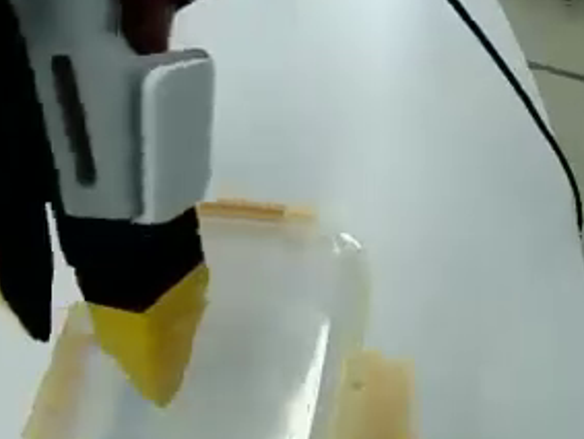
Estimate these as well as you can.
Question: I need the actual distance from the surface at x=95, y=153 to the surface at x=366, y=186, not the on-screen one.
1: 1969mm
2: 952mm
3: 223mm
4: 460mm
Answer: 3

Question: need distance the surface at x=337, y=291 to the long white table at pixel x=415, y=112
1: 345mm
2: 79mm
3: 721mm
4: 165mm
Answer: 4

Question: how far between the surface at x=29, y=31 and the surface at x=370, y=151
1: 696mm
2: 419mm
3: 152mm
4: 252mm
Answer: 4

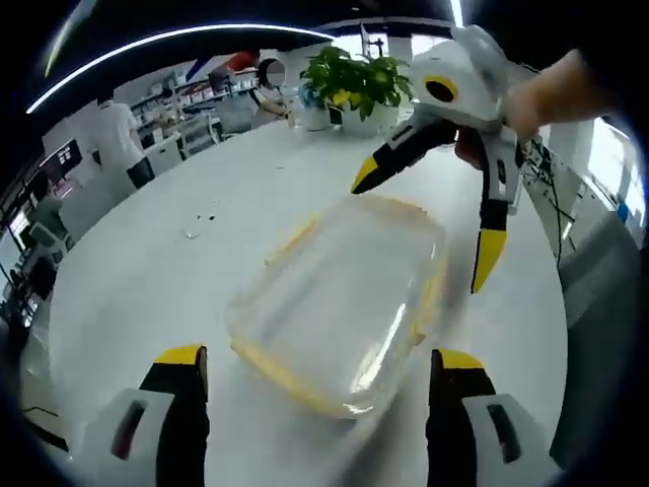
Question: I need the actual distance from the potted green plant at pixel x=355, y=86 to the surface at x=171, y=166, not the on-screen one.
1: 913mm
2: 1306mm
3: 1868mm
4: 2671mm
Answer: 4

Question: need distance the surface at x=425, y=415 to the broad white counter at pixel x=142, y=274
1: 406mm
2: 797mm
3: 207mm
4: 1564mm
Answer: 1

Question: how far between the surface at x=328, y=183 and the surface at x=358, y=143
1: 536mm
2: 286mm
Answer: 2

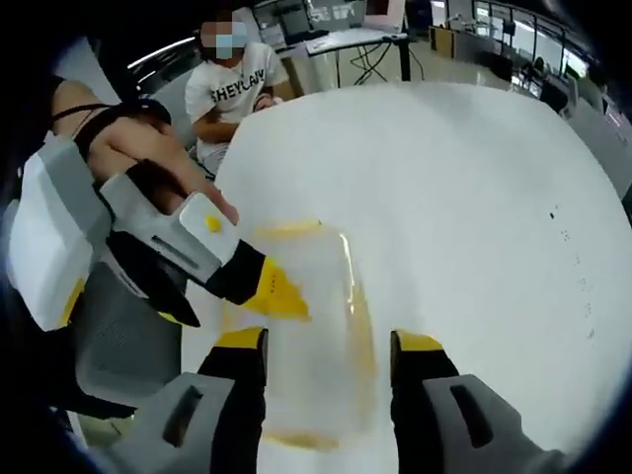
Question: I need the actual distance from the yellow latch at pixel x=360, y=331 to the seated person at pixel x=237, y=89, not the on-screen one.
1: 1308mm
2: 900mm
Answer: 2

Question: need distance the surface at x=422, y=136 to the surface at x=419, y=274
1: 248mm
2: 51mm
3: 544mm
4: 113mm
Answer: 1

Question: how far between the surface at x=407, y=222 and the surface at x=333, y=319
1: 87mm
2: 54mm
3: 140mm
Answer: 3

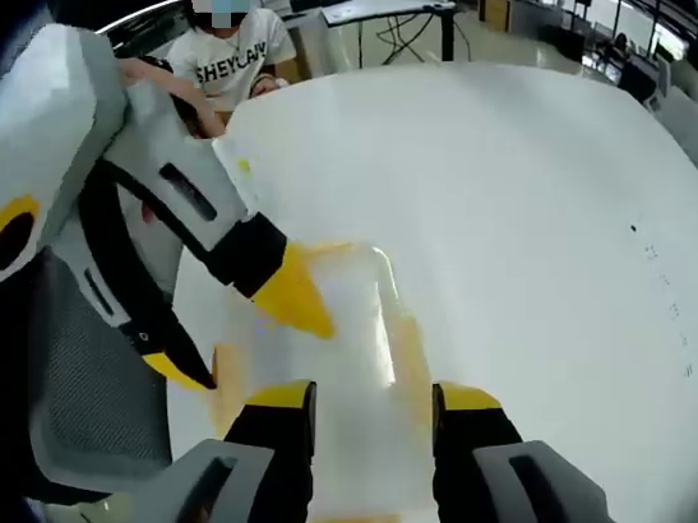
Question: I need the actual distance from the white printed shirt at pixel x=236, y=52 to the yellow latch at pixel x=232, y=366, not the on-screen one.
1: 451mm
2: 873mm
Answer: 2

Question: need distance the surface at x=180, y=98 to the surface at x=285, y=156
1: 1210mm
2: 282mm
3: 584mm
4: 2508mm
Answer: 2

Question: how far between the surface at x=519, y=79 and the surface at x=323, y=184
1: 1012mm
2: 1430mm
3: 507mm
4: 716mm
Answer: 3

